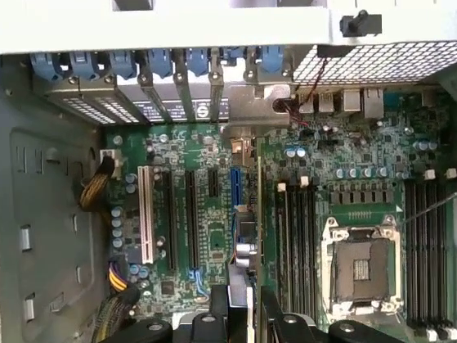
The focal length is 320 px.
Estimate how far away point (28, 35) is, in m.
0.139
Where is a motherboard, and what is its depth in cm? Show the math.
Location: (341, 179)
Endpoints: (111, 225), (451, 226)
Size in pixels = √((451 - 111)² + (226 - 225)²) = 340 px
Actual size ≈ 31.7 cm
Distance = focal length · actual size / size in pixels = 320 · 31.7 / 340 = 29.8 cm
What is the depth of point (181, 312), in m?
0.297
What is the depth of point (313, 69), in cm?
20.8
